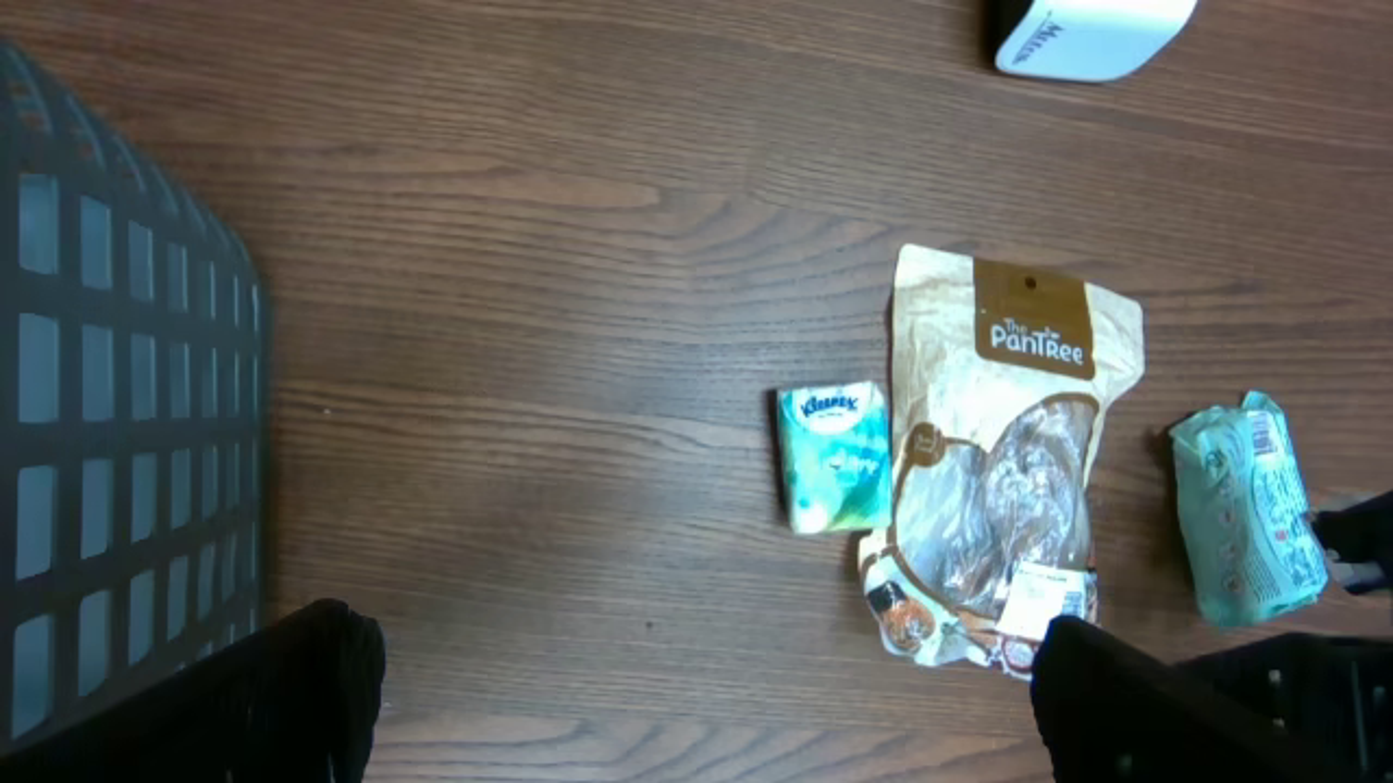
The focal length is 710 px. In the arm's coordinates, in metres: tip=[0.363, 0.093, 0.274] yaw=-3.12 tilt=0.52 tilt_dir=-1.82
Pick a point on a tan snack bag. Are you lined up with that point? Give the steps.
Tan snack bag: at (1017, 340)
Where the gripper would land: (616, 480)
Error right in the image ≈ 0.214 m
Error up in the image ≈ 0.077 m
Image right, in the arm's axes = (cos(yaw), sin(yaw)) = (cos(-3.12), sin(-3.12)) = (-1.000, -0.022)
Image up, in the arm's axes = (-sin(yaw), cos(yaw)) = (0.022, -1.000)
Move = error right × image right + error up × image up = 0.214 × (-1.000, -0.022) + 0.077 × (0.022, -1.000) = (-0.212, -0.082) m
New position = tip + move = (0.363, 0.093) + (-0.212, -0.082) = (0.151, 0.011) m
Distance to move = √((-0.212)² + (-0.082)²) = 0.227 m
Lined up (within 0.02 m)? 0.227 ≥ 0.02, so no
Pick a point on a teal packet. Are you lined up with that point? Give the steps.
Teal packet: at (1241, 492)
Where the gripper would land: (616, 480)
Error right in the image ≈ 0.347 m
Error up in the image ≈ -0.004 m
Image right, in the arm's axes = (cos(yaw), sin(yaw)) = (cos(-3.12), sin(-3.12)) = (-1.000, -0.022)
Image up, in the arm's axes = (-sin(yaw), cos(yaw)) = (0.022, -1.000)
Move = error right × image right + error up × image up = 0.347 × (-1.000, -0.022) + (-0.004) × (0.022, -1.000) = (-0.347, -0.004) m
New position = tip + move = (0.363, 0.093) + (-0.347, -0.004) = (0.016, 0.089) m
Distance to move = √((-0.347)² + (-0.004)²) = 0.347 m
Lined up (within 0.02 m)? 0.347 ≥ 0.02, so no
